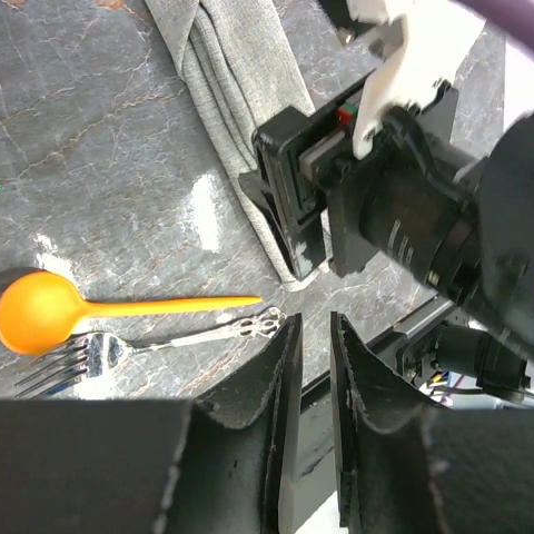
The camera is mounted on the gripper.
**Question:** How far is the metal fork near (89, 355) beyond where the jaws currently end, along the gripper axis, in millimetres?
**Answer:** Approximately 38 millimetres.

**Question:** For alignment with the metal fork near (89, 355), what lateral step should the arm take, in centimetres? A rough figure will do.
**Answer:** It's 13 centimetres left.

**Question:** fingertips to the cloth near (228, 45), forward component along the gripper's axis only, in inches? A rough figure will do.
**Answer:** 8 inches in the pointing direction.

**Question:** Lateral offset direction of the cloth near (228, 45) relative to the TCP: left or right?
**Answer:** Going by the photo, left.

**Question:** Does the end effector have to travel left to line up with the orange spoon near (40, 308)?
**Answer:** Yep

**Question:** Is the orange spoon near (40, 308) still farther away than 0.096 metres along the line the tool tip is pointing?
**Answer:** Nope

